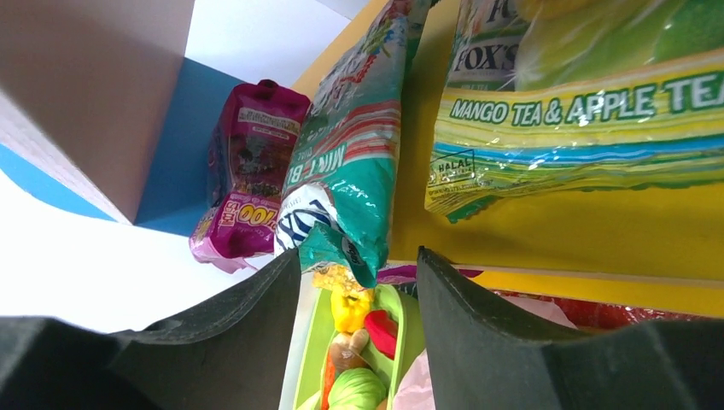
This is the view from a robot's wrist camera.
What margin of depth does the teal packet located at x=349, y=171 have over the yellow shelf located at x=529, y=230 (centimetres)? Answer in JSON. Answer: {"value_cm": 2.7}
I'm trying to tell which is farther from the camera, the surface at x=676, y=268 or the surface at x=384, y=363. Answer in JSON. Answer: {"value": "surface at x=384, y=363"}
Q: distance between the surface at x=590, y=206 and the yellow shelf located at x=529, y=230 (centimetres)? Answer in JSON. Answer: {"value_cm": 1.9}
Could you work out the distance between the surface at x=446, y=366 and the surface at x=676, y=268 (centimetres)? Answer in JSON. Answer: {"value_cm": 5.8}
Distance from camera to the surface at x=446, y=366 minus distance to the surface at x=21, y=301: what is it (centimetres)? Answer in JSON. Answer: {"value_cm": -39.1}
